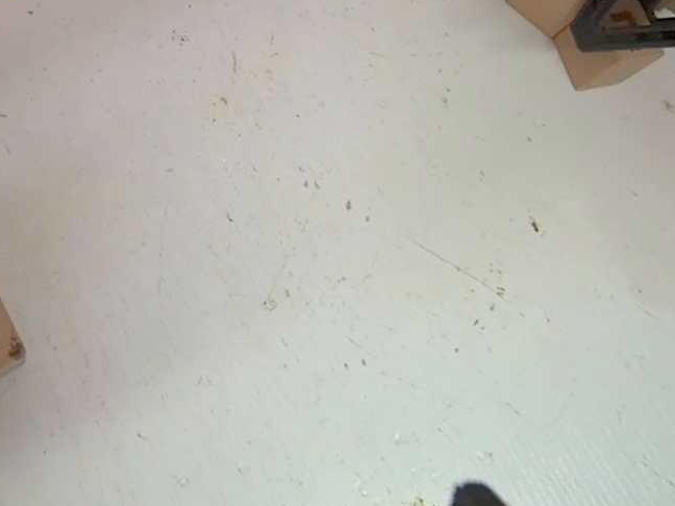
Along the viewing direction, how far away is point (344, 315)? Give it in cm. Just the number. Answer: 29.2
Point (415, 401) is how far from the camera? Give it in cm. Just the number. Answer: 29.6
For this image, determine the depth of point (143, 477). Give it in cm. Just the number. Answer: 24.6
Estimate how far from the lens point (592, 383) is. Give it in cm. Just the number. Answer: 33.3
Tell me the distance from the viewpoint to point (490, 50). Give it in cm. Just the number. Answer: 35.9
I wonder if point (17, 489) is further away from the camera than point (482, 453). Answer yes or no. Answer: No.
